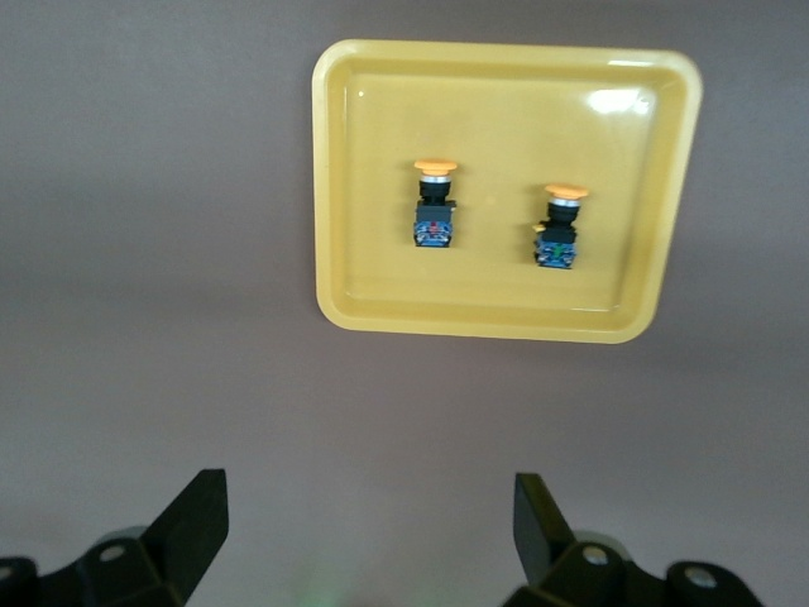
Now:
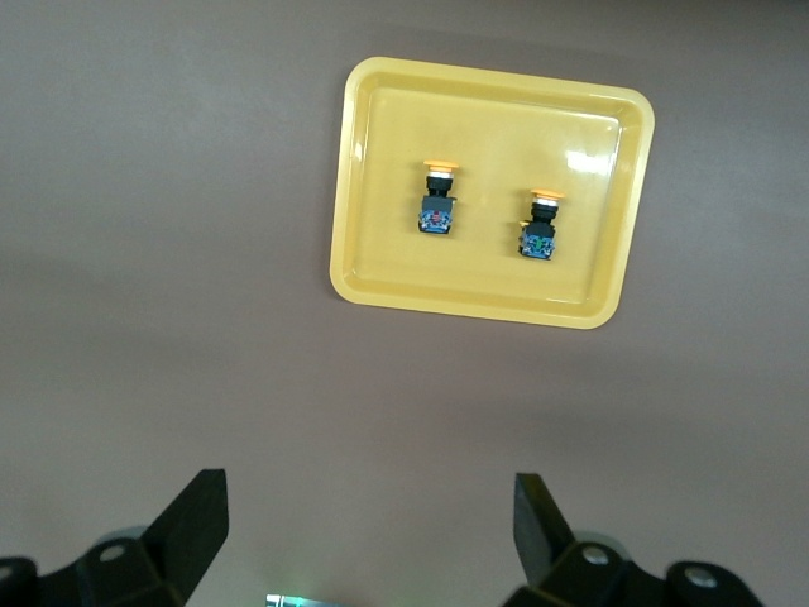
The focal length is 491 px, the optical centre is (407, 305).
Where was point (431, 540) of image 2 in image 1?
[453, 556]
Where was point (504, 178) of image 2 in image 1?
[514, 173]
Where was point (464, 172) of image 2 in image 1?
[464, 170]
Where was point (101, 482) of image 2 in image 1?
[112, 512]
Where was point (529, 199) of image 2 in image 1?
[544, 197]
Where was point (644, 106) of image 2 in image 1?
[688, 71]
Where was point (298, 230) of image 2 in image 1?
[279, 250]
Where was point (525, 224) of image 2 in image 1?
[540, 229]
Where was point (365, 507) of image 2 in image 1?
[382, 527]
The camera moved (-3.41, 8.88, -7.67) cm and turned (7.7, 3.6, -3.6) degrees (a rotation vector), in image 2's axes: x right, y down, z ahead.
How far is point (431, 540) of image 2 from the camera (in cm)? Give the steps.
Same point in image 1: (453, 556)
Lens distortion: small
With the camera's turn undone = (453, 556) rotated by (-7.7, -3.6, 3.6) degrees = (405, 647)
Parallax in y = 647 - 540 = 107 px
Pixels from centre = 647 - 305 = 342 px
Depth = (focal length * move down - pixels from centre * move ahead) / parallax = (491 * 8.88 - 342 * (-7.67)) / 107 = (4360.08 - (-2623.14)) / 107 = 6983.22 / 107 = 65.3 cm
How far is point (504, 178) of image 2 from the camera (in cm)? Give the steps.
Same point in image 1: (514, 173)
Lens distortion: small
With the camera's turn undone = (514, 173) rotated by (-7.7, -3.6, 3.6) degrees = (485, 248)
Parallax in y = 248 - 178 = 70 px
Pixels from centre = 248 - 305 = -57 px
Depth = (focal length * move down - pixels from centre * move ahead) / parallax = (491 * 8.88 - (-57) * (-7.67)) / 70 = (4360.08 - 437.19) / 70 = 3922.89 / 70 = 56.0 cm
